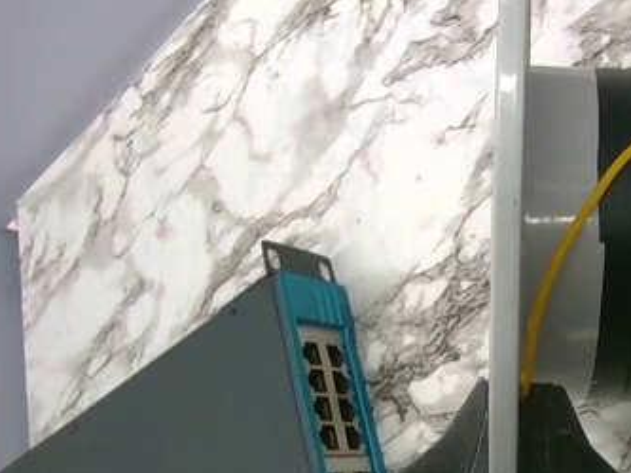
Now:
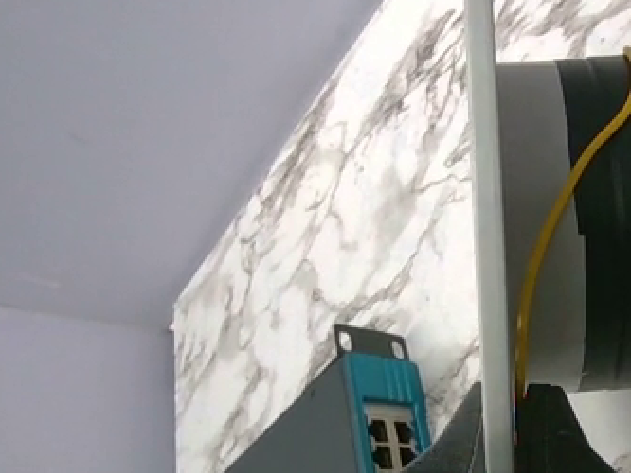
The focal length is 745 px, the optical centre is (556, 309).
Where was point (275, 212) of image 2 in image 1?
[161, 110]
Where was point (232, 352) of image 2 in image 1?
[102, 260]
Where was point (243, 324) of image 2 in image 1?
[117, 230]
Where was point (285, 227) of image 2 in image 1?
[174, 128]
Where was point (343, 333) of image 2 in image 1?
[271, 251]
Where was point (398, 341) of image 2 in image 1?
[324, 262]
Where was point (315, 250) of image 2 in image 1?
[215, 157]
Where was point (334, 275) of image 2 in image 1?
[241, 186]
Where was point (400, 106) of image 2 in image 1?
[327, 13]
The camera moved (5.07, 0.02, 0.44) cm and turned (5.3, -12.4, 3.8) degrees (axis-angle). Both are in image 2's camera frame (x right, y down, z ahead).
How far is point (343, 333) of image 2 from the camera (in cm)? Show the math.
In image 1: (271, 251)
Lens distortion: small
With the camera's turn undone = (271, 251) rotated by (-5.3, 12.4, -3.8) degrees = (444, 334)
Disparity in x = 444 - 343 = 101 px
Pixels from centre = 444 - 556 = -112 px
Depth = (focal length * move right - pixels from centre * move ahead) / disparity = (745 * 5.07 - (-112) * 0.44) / 101 = (3777.15 - (-49.28)) / 101 = 3826.43 / 101 = 37.9 cm
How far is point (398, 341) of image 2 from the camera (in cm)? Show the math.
In image 1: (324, 262)
Lens distortion: small
With the camera's turn undone = (324, 262) rotated by (-5.3, 12.4, -3.8) degrees = (492, 341)
Disparity in x = 492 - 398 = 94 px
Pixels from centre = 492 - 556 = -64 px
Depth = (focal length * move right - pixels from centre * move ahead) / disparity = (745 * 5.07 - (-64) * 0.44) / 94 = (3777.15 - (-28.16)) / 94 = 3805.31 / 94 = 40.5 cm
